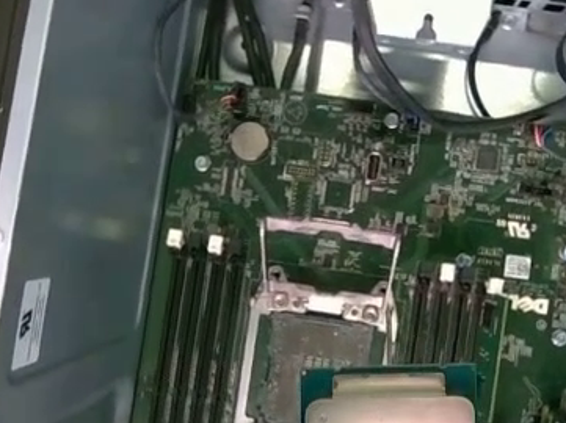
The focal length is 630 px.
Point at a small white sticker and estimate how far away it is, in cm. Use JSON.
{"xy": [36, 290], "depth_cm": 21.3}
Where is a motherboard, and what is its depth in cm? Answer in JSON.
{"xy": [339, 235], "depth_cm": 32.1}
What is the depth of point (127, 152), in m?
0.273
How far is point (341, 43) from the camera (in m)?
0.342
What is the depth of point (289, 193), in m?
0.323
